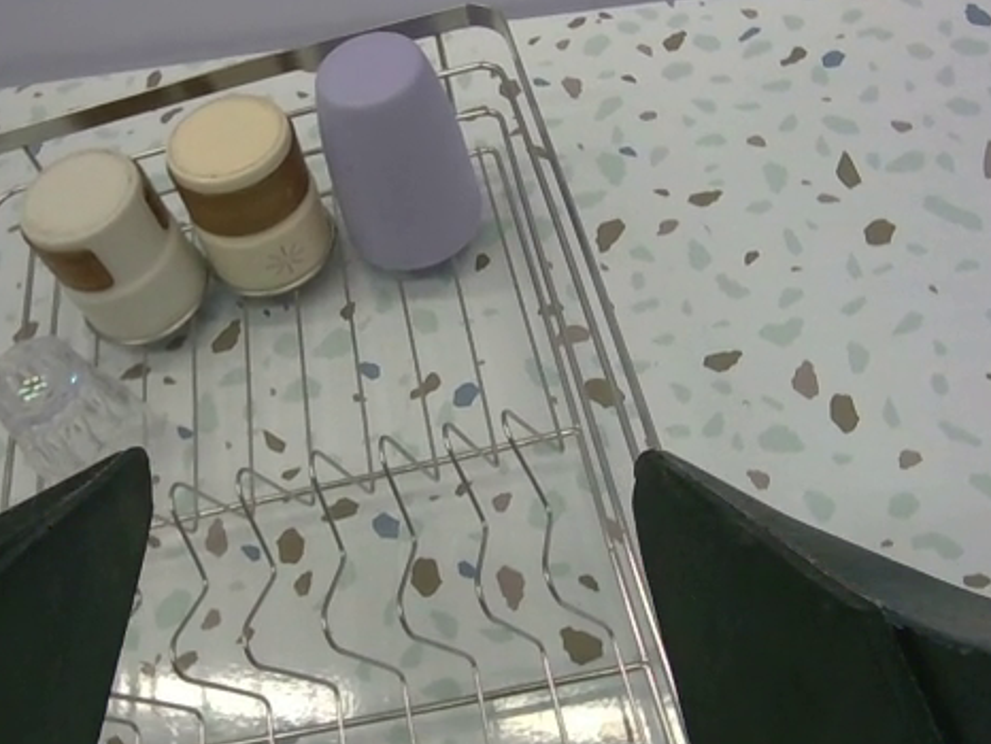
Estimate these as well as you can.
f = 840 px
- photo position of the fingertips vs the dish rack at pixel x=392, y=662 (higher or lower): higher
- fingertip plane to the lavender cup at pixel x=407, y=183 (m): 0.25
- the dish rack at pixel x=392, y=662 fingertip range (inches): 10
